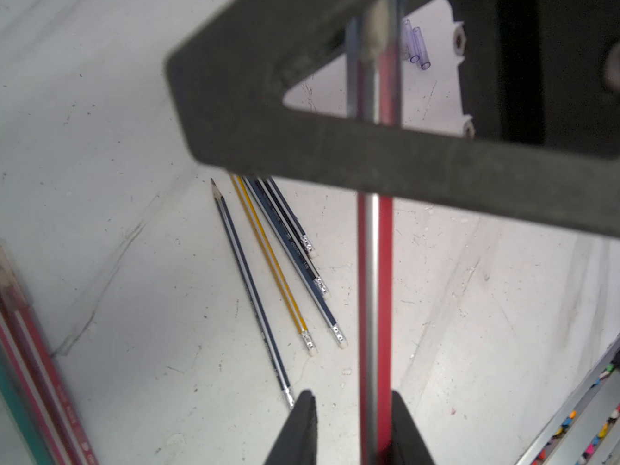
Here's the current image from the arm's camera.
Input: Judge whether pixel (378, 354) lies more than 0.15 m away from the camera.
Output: No
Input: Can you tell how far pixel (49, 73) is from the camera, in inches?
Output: 11.3 in
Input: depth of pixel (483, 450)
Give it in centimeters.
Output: 24.5 cm
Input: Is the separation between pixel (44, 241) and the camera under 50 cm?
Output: Yes
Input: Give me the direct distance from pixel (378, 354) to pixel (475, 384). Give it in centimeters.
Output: 25.8 cm
